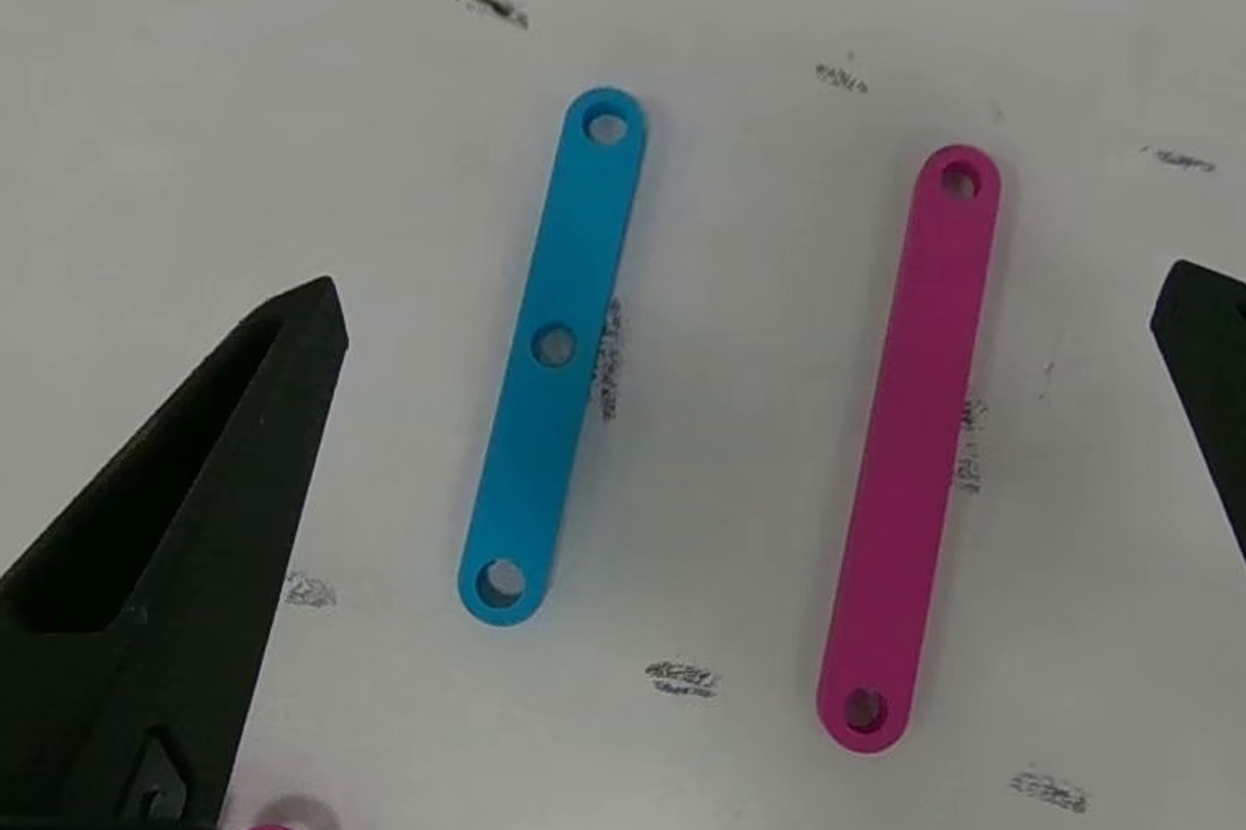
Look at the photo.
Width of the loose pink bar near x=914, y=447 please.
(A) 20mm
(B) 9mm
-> (A)
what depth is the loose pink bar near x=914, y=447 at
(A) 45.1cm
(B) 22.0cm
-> (B)
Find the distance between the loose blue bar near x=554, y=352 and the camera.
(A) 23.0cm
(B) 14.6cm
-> (A)
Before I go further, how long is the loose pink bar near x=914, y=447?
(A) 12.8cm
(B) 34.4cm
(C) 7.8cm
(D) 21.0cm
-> (A)
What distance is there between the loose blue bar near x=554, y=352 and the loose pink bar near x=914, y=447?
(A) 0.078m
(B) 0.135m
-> (A)
